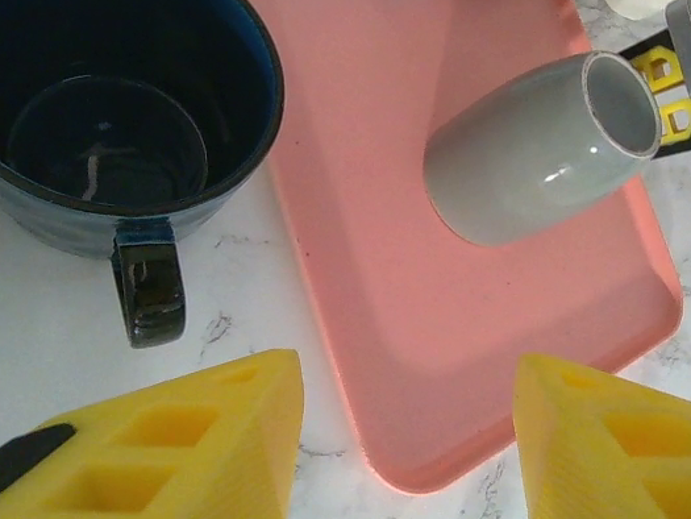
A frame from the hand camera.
<question>In a per-half count of items, which half's total, right or left, does the dark mug seen at (136, 84) add to?</question>
<answer>left</answer>
<question>Is there more horizontal room between the small white mug seen at (552, 141) and the right edge of the photo than between it and the left edge?</question>
<answer>no</answer>
<question>For an arm entering from the left edge of the camera's view, which of the dark mug seen at (136, 84) or the small white mug seen at (552, 141) is first in line?</question>
<answer>the dark mug</answer>
